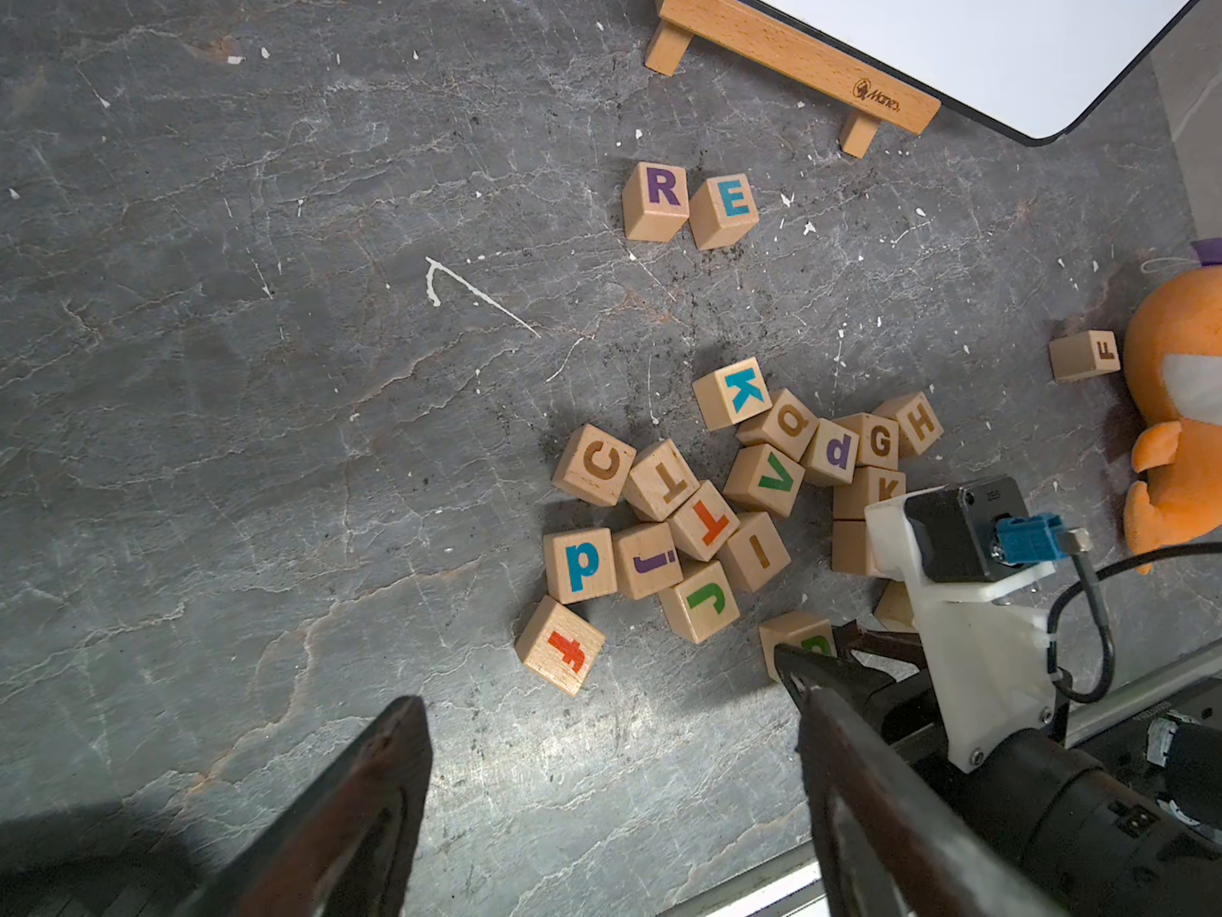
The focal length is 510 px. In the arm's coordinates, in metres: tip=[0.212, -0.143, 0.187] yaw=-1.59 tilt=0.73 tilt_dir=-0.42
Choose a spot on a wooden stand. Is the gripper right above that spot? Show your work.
Wooden stand: at (841, 74)
Spot straight below the gripper: (498, 614)
Error right in the picture ~ 0.187 m
Error up in the picture ~ 0.295 m
Picture right, in the arm's axes = (cos(yaw), sin(yaw)) = (cos(-1.59), sin(-1.59)) = (-0.019, -1.000)
Picture up, in the arm's axes = (-sin(yaw), cos(yaw)) = (1.000, -0.019)
Move = error right * picture right + error up * picture up = 0.187 * (-0.019, -1.000) + 0.295 * (1.000, -0.019) = (0.291, -0.193) m
Goal = tip + move = (0.212, -0.143) + (0.291, -0.193) = (0.503, -0.336) m
Length of the move = sqrt(0.291**2 + (-0.193)**2) = 0.349 m
Lined up (within 0.02 m)? 0.349 >= 0.02, so no
